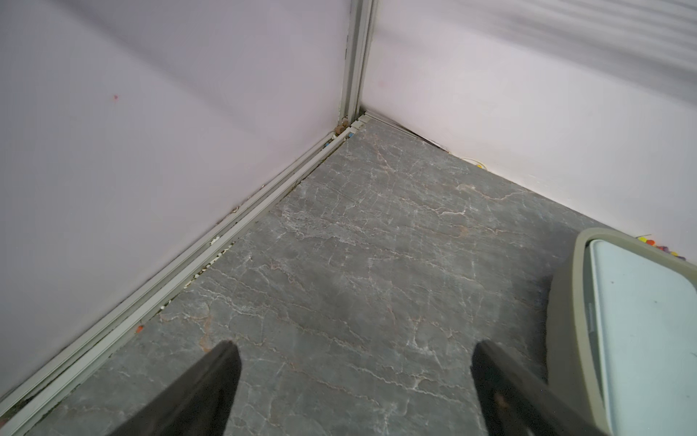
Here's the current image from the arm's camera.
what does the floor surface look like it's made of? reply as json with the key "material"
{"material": "grey marble-look stone or tile"}
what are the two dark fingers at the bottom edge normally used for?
they're normally used for gripping and picking things up.
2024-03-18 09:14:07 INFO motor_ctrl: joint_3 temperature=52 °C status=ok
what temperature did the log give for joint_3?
52 °c
What's the distance from my viewpoint to the storage box seen at <566, 320>?
approx. 0.215 metres
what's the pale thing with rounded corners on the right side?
a bin or container with a whitish top
